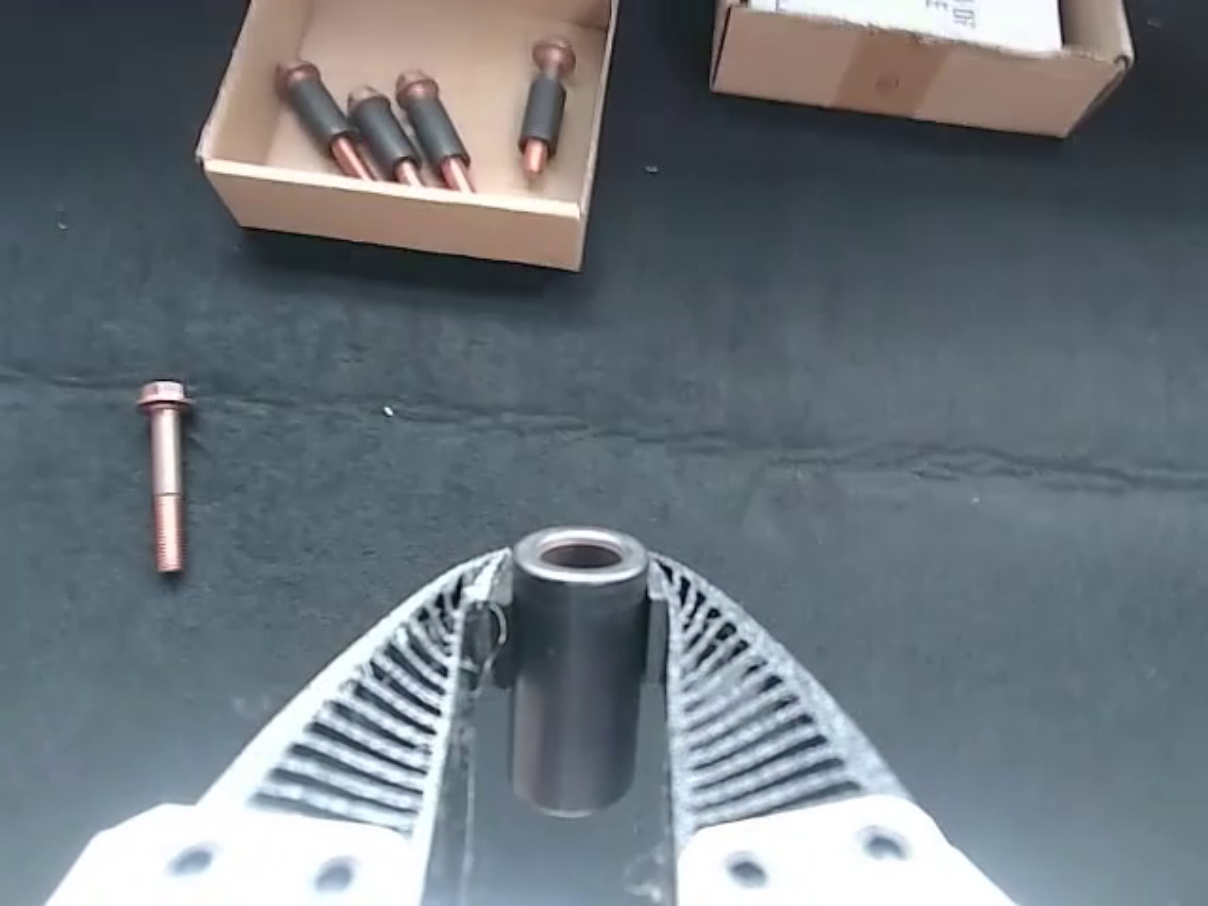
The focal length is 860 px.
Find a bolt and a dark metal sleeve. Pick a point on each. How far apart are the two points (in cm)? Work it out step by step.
Bolt: at (163, 474), depth ~ 33.8 cm
Dark metal sleeve: at (580, 665), depth ~ 11.9 cm
Difference across the image ~ 17.0 cm
Depth difference = 33.8 - 11.9 = 21.9 cm
Straight-line distance = sqrt(difference across the image**2 + depth difference**2) = sqrt(17.0**2 + 21.9**2) = 27.7 cm
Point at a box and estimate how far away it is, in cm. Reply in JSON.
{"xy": [380, 206], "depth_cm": 35.7}
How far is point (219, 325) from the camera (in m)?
0.38
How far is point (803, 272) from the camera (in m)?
0.40
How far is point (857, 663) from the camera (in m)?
0.33
